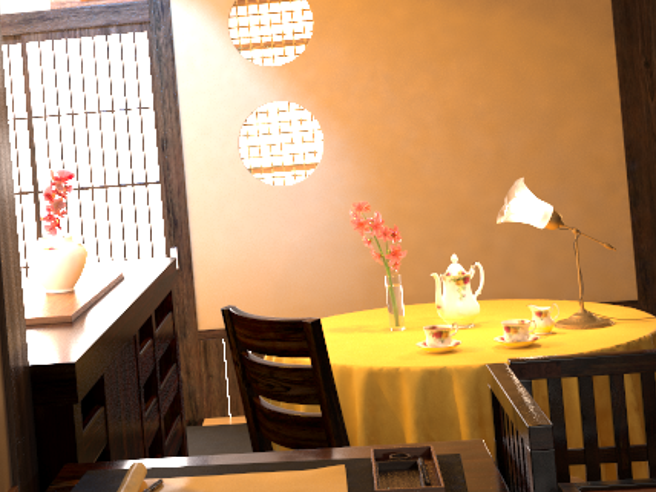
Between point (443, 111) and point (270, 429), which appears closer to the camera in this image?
point (270, 429)

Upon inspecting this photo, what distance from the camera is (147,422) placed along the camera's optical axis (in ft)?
13.9

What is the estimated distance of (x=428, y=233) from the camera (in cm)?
680

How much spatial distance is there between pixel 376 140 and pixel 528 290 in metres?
1.03

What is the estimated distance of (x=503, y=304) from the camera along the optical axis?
208 inches

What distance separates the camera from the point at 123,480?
2.62m

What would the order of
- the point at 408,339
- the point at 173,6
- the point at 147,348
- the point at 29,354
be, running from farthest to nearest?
the point at 173,6 → the point at 408,339 → the point at 147,348 → the point at 29,354

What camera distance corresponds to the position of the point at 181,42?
264 inches

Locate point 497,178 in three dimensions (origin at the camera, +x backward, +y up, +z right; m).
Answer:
(-6.77, 0.33, 0.82)

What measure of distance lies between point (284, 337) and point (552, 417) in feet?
2.93

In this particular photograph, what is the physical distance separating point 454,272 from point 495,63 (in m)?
2.19

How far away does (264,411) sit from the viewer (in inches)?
148

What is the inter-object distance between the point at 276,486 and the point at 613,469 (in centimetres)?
193

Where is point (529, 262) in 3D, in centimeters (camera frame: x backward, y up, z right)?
(-682, -7, 97)

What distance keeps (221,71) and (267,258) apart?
3.14ft

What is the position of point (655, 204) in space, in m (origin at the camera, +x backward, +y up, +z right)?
(-6.79, 0.21, 1.57)

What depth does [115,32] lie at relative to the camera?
670cm

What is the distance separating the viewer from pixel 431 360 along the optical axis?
4.25 m

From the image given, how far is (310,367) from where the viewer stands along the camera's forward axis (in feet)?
11.7

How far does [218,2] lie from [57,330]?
348 centimetres

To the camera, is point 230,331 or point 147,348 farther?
point 147,348

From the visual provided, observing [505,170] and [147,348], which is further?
[505,170]

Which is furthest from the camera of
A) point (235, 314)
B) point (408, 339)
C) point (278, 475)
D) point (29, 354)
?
point (408, 339)
